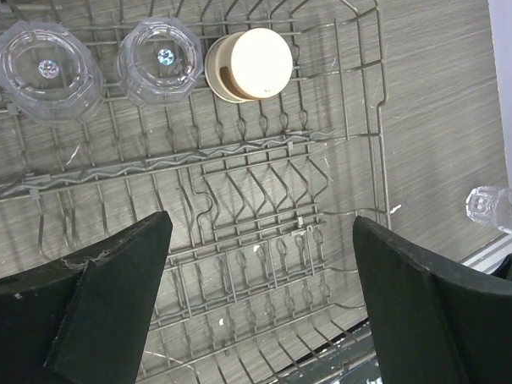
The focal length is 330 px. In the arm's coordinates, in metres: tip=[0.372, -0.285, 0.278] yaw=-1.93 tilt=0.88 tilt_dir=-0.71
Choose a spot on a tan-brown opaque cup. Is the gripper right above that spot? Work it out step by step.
Tan-brown opaque cup: pixel (247, 63)
Where the gripper would land: (178, 180)
Gap right in the picture ≈ 0.050 m
Gap up in the picture ≈ 0.117 m
Picture right, in the arm's axes = (cos(yaw), sin(yaw)) = (cos(-1.93), sin(-1.93)) = (-0.352, -0.936)
Picture up, in the arm's axes = (-sin(yaw), cos(yaw)) = (0.936, -0.352)
Move = gap right · picture right + gap up · picture up = 0.050 · (-0.352, -0.936) + 0.117 · (0.936, -0.352) = (0.092, -0.088) m
New position = tip + move = (0.372, -0.285) + (0.092, -0.088) = (0.464, -0.373) m
Distance to move = √(0.092² + (-0.088)²) = 0.127 m
Lined up (within 0.02 m)? 0.127 ≥ 0.02, so no
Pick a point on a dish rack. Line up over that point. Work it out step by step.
Dish rack: pixel (261, 299)
Where the gripper would land: (178, 180)
Gap right in the picture ≈ 0.110 m
Gap up in the picture ≈ -0.165 m
Picture right, in the arm's axes = (cos(yaw), sin(yaw)) = (cos(-1.93), sin(-1.93)) = (-0.352, -0.936)
Picture up, in the arm's axes = (-sin(yaw), cos(yaw)) = (0.936, -0.352)
Move = gap right · picture right + gap up · picture up = 0.110 · (-0.352, -0.936) + (-0.165) · (0.936, -0.352) = (-0.193, -0.045) m
New position = tip + move = (0.372, -0.285) + (-0.193, -0.045) = (0.179, -0.330) m
Distance to move = √((-0.193)² + (-0.045)²) = 0.198 m
Already lined up (within 0.02 m)? 0.198 ≥ 0.02, so no
